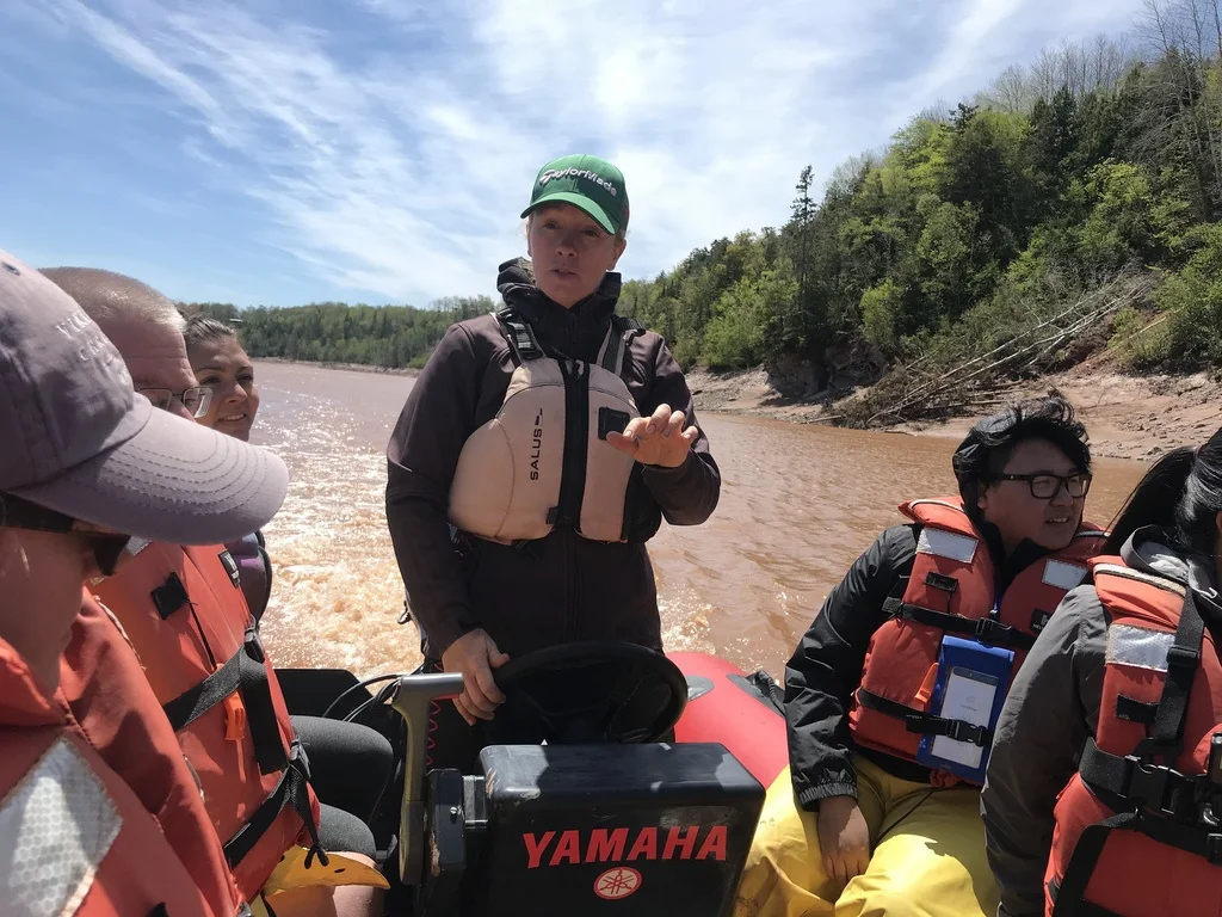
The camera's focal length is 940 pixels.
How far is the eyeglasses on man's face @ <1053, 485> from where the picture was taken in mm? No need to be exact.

1289 millimeters.

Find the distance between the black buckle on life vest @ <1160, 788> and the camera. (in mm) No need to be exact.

905 millimeters.

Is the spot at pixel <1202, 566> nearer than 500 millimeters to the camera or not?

No.

